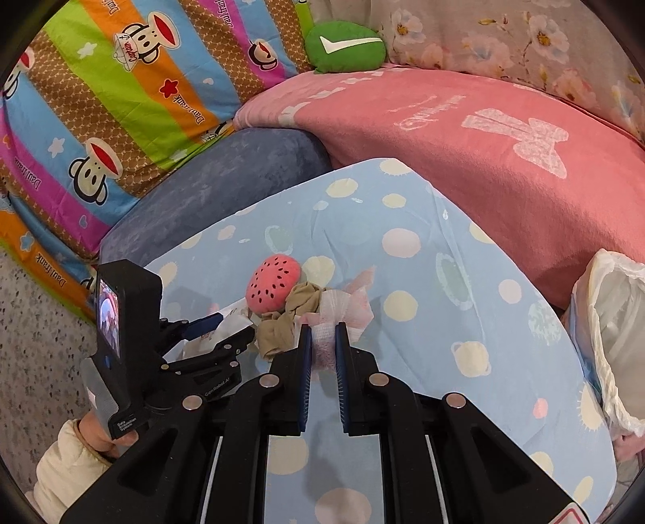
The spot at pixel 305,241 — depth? 32.6cm
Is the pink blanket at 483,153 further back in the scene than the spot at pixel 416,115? no
